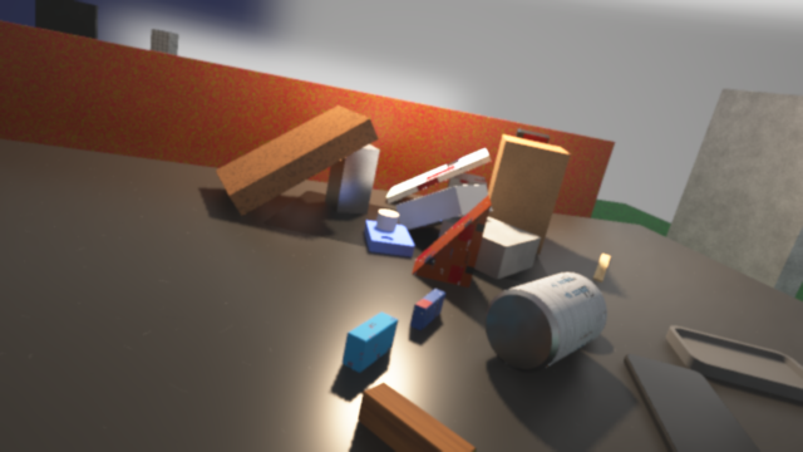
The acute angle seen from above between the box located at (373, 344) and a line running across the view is 61 degrees.
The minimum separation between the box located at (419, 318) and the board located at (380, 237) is 14.9 cm.
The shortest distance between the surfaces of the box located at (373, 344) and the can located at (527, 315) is 8.6 cm.
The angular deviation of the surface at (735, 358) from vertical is 90 degrees.
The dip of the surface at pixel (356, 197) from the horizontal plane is 90 degrees.
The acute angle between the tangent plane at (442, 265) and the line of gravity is 0 degrees.
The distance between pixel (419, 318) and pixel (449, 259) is 13.9 cm.
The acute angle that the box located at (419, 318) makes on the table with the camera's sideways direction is 63 degrees.
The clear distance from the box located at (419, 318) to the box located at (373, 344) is 4.7 cm.
